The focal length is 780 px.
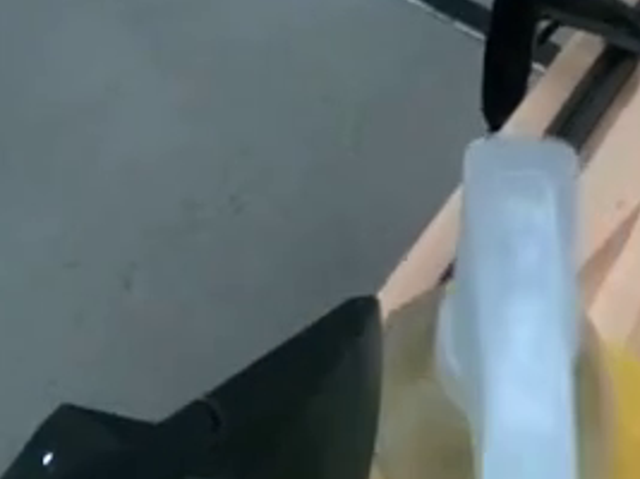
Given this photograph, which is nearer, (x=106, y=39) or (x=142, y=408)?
(x=142, y=408)

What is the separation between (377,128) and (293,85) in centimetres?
19.5

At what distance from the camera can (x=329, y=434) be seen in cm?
8.2

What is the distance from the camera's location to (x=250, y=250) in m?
1.400

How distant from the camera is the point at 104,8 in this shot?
1.699 m

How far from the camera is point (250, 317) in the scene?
1344mm

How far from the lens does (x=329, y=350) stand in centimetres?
8.9

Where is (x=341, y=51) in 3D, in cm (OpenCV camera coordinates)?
(4.6, -37.8, 156.8)

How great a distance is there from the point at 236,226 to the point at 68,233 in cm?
28.8

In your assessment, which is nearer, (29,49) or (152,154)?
(152,154)

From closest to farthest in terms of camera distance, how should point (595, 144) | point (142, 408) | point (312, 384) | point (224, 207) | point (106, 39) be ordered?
point (312, 384) < point (595, 144) < point (142, 408) < point (224, 207) < point (106, 39)

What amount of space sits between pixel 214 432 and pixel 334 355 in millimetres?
20

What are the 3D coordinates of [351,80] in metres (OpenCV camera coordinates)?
(0.064, -0.313, 1.534)

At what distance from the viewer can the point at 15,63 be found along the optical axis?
5.454ft

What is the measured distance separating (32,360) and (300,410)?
1382 mm

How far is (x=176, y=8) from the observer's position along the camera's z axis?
167.5cm

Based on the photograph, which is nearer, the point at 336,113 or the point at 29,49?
the point at 336,113

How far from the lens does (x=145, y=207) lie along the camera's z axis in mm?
1472

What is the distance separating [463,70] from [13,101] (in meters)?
0.863

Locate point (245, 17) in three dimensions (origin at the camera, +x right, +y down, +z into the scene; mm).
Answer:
(-146, -457, 1642)

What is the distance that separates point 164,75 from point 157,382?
0.616 m

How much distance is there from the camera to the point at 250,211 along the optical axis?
1435 millimetres

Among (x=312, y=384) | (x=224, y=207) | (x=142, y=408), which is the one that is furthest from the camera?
(x=224, y=207)
